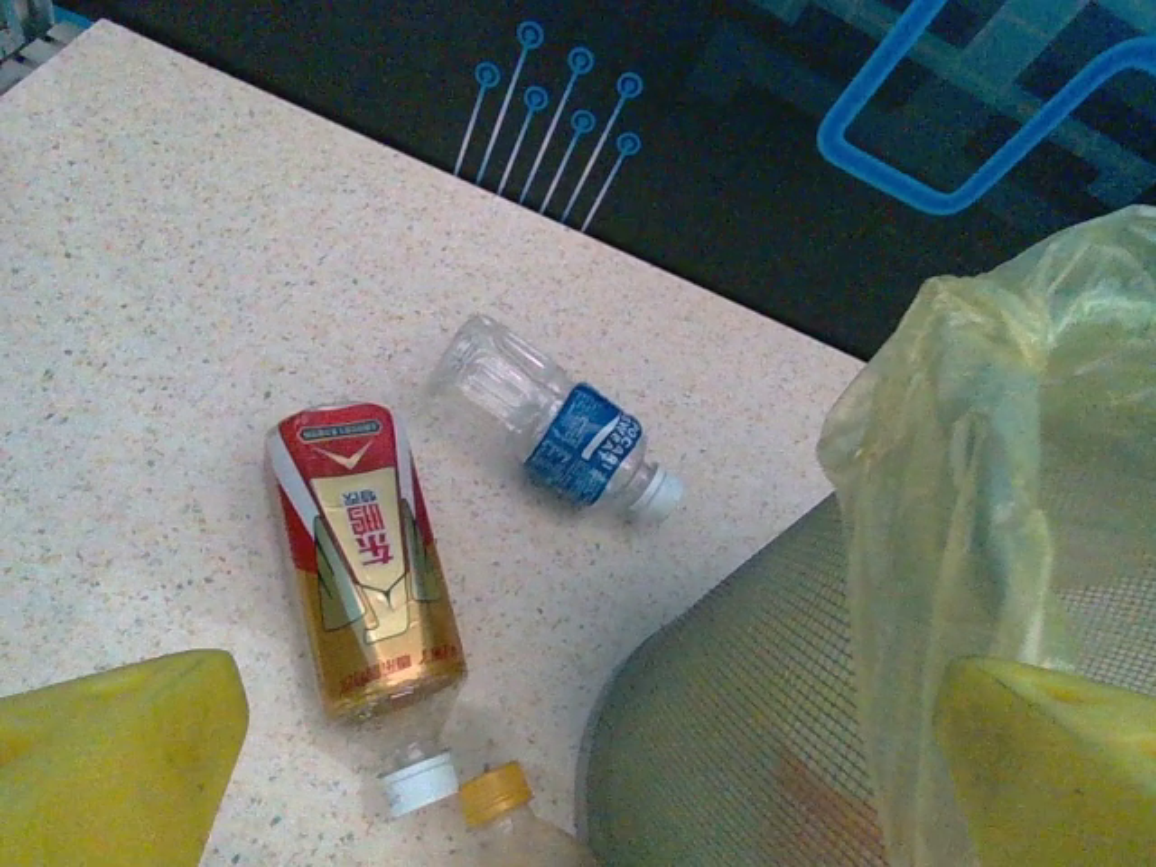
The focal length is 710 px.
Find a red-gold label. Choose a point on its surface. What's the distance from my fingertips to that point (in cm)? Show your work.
Where the fingertips would meet: at (587, 690), depth ≈ 9.3 cm
Red-gold label: at (363, 551), depth ≈ 30.7 cm
Ahead = object depth − fingertip depth = 30.7 − 9.3 = 21.4 cm
Right of the fingertips ≈ -9.5 cm
Down from the fingertips ≈ 1.8 cm
Total distance = √(ahead² + right² + down²) = √(21.4² + (-9.5)² + 1.8²) = 23.5 cm
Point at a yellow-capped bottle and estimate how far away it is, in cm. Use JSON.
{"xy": [492, 795], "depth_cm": 29.8}
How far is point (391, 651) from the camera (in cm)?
29.1
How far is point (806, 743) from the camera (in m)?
0.203
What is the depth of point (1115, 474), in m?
0.283
